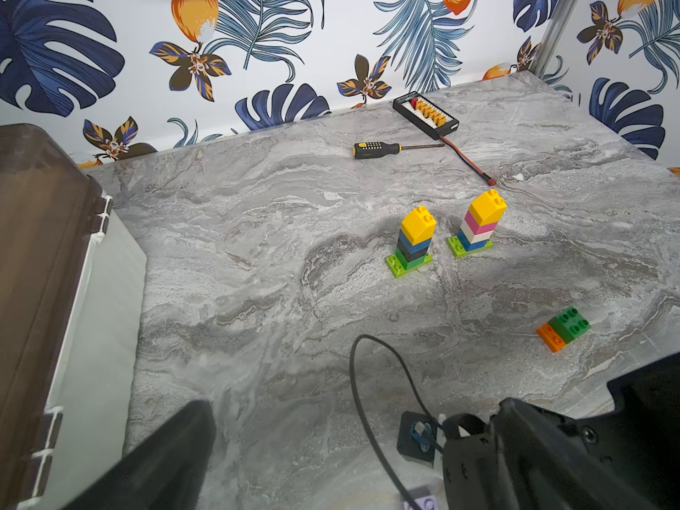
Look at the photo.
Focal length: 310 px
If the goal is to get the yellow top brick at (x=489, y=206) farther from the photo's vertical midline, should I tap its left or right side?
left
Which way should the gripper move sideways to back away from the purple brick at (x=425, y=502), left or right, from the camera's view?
left
